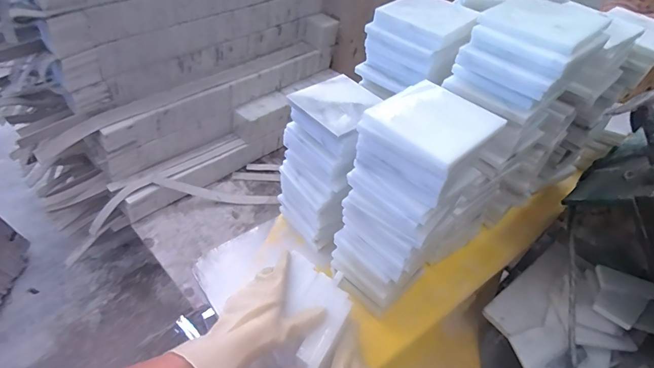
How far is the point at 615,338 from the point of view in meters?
0.60

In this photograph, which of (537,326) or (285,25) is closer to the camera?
(537,326)

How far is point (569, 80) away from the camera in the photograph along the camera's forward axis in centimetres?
42.7

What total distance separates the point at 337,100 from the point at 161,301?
1.23 meters

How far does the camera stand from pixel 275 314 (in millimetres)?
430

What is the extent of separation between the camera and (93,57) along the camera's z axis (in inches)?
44.66

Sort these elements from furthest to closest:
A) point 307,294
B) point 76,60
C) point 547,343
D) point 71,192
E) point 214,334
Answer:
point 71,192
point 76,60
point 547,343
point 307,294
point 214,334

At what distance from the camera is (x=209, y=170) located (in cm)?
144.5

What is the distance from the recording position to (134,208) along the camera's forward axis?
129.7cm

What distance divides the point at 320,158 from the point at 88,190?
43.88 inches

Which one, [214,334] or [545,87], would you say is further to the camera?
[214,334]

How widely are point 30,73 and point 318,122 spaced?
45.67 inches

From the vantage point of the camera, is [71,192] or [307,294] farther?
[71,192]

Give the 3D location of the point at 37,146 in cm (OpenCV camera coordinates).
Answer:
(-90.5, -11.6, 118.1)

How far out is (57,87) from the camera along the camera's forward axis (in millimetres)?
1132

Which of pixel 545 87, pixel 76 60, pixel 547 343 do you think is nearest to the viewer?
pixel 545 87

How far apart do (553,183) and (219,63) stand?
117.5cm

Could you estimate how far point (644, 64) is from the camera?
49.4 cm

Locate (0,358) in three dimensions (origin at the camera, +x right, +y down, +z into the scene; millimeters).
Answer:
(-1054, 564, 1221)

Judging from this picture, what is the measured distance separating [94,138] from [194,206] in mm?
390

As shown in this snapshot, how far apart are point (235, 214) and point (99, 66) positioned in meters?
0.64

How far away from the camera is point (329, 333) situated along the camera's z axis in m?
0.46

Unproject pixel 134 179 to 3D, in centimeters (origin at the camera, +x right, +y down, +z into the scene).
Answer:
(-67.3, -1.5, 132.2)
